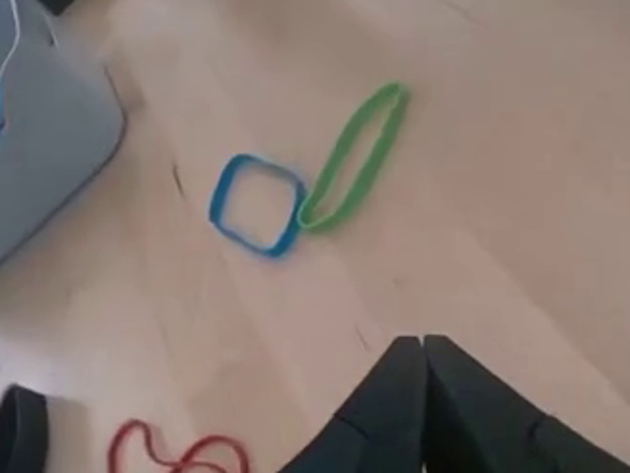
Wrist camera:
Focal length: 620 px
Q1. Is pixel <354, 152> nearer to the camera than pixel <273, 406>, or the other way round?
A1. pixel <273, 406>

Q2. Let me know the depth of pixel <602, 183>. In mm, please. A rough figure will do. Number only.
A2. 215

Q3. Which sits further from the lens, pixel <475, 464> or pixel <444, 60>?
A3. pixel <444, 60>

